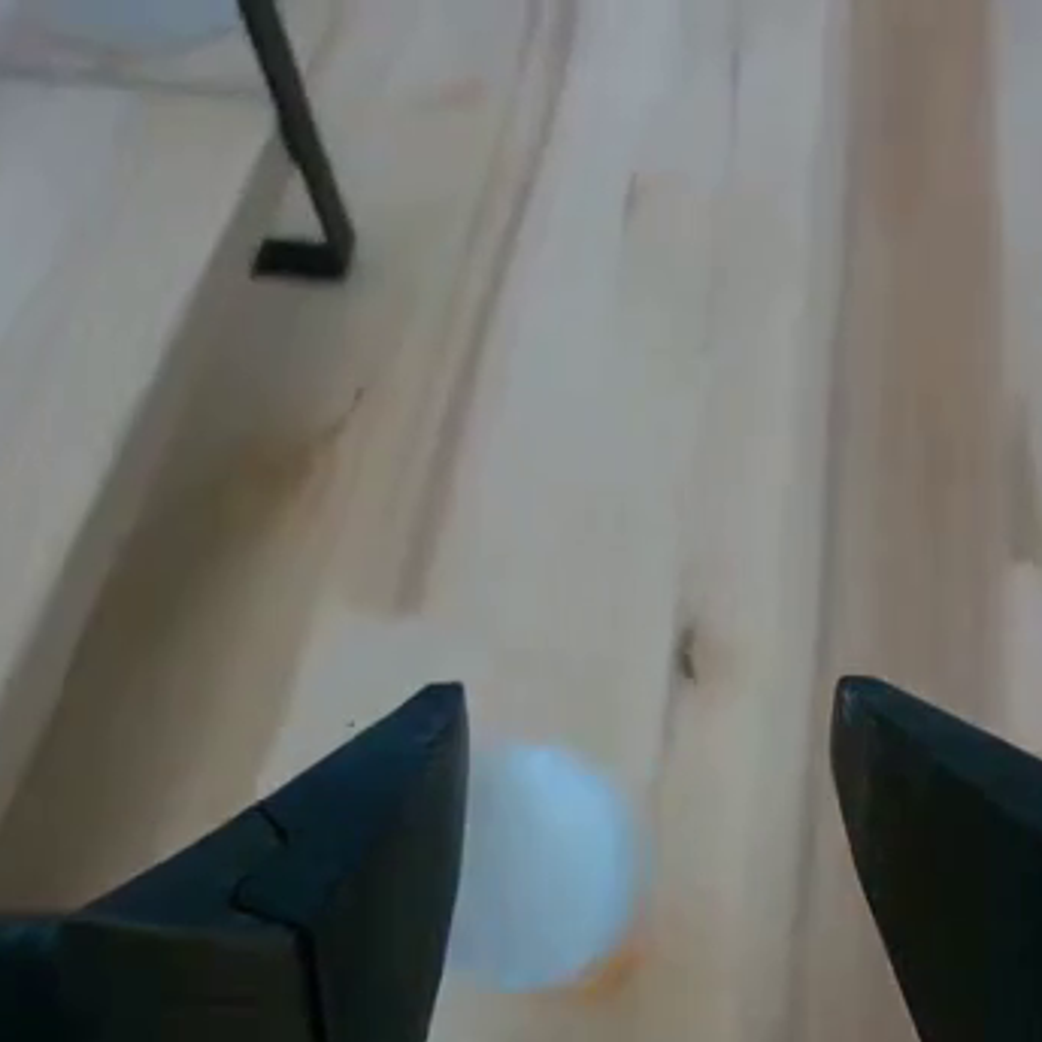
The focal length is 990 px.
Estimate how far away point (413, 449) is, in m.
0.211
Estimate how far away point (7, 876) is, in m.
0.174
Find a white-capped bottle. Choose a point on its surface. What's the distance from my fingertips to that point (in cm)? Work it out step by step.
Where the fingertips would meet: pixel (648, 726), depth ≈ 11.0 cm
White-capped bottle: pixel (546, 864), depth ≈ 16.9 cm
Forward = object depth - fingertip depth = 16.9 - 11.0 = 5.9 cm
Right of the fingertips ≈ -1.2 cm
Down from the fingertips ≈ 3.4 cm
Total distance = √(forward² + right² + down²) = √(5.9² + (-1.2)² + 3.4²) = 6.9 cm
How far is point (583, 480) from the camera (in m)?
0.205
